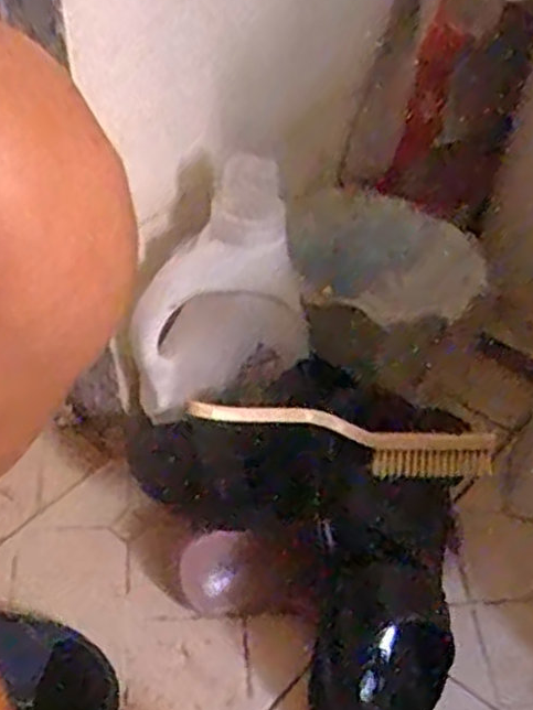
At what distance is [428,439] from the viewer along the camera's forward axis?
612 millimetres

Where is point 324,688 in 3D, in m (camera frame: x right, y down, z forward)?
(0.048, 0.274, 0.639)

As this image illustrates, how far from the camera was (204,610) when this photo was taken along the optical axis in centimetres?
68.4

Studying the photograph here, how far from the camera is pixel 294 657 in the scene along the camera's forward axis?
25.78 inches

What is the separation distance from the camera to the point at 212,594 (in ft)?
2.246

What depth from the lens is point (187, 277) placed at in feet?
2.281

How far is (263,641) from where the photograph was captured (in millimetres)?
665

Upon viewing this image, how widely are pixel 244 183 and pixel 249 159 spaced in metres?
0.018

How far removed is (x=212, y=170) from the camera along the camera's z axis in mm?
766

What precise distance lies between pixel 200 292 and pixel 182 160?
0.448 feet

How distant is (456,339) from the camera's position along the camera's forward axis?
2.488 ft

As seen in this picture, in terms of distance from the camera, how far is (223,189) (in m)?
0.672

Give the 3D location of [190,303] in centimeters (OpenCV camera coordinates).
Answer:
(-6.3, -3.9, 70.2)

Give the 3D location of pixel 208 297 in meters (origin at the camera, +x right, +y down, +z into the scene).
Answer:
(-0.048, -0.044, 0.697)

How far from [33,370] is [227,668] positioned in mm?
390
